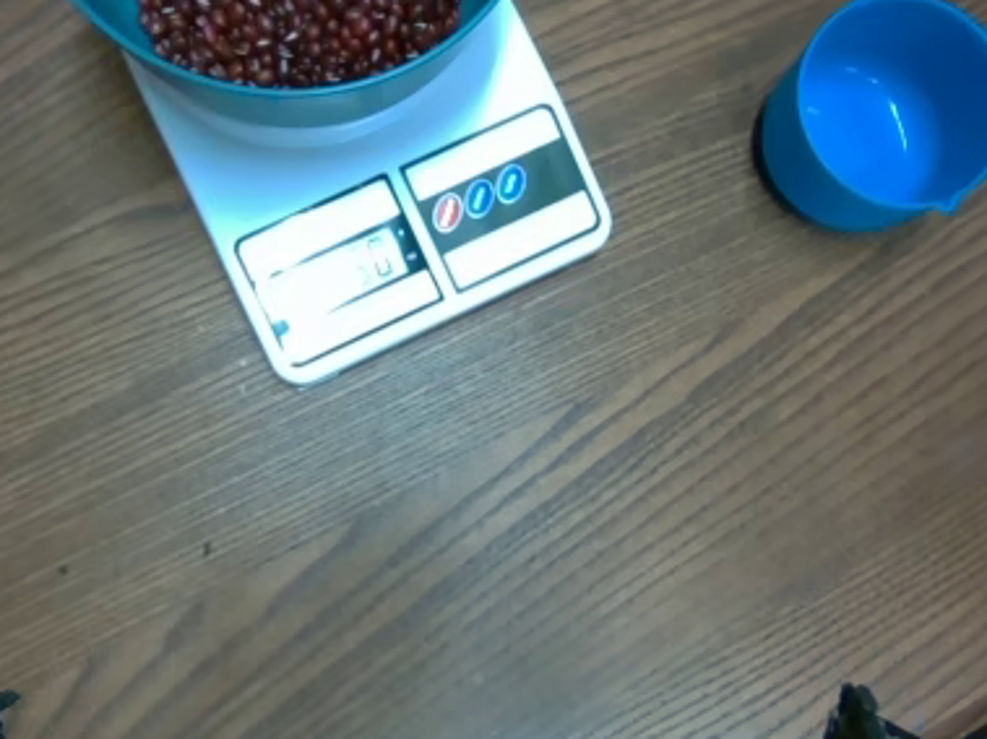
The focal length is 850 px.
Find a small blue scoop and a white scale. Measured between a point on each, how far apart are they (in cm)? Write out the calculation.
Small blue scoop: at (889, 107), depth ~ 36.4 cm
White scale: at (386, 217), depth ~ 33.9 cm
Difference across the image ~ 22.4 cm
Depth difference = 36.4 - 33.9 = 2.5 cm
Distance = sqrt(difference across the image**2 + depth difference**2) = sqrt(22.4**2 + 2.5**2) = 22.5 cm
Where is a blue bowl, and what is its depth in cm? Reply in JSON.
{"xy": [339, 102], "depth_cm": 27.0}
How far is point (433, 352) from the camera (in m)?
0.356
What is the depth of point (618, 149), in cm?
36.7
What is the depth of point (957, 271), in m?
0.373
